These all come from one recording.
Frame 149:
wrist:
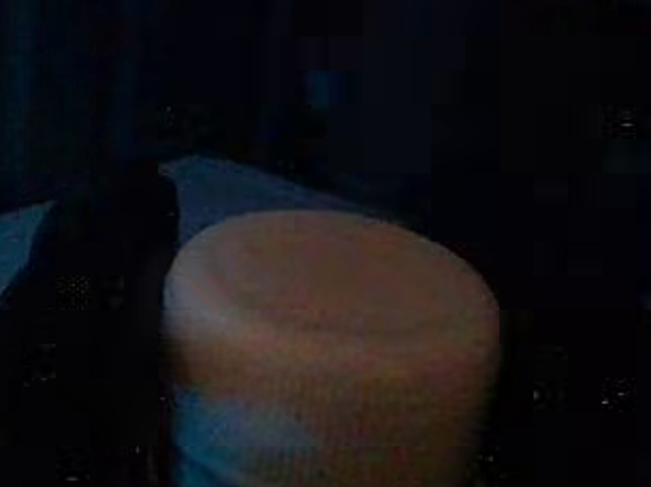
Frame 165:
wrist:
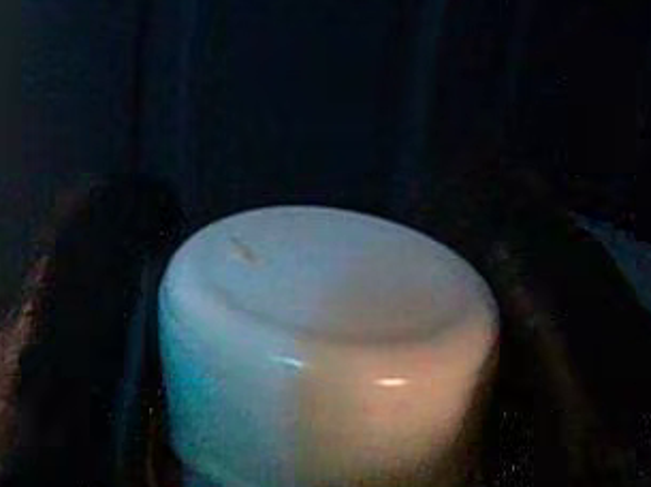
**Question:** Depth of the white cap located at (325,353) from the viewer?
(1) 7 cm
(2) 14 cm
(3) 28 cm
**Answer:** 1

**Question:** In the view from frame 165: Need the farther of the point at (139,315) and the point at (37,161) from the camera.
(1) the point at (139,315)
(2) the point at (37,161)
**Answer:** 2

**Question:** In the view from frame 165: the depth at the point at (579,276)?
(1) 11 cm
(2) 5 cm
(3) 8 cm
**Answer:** 3

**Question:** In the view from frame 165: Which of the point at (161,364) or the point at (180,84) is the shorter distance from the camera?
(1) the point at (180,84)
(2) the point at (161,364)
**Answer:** 2

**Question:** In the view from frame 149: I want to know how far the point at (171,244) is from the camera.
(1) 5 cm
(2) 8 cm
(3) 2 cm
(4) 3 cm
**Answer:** 2

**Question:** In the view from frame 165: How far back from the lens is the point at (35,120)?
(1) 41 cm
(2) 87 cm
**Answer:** 1

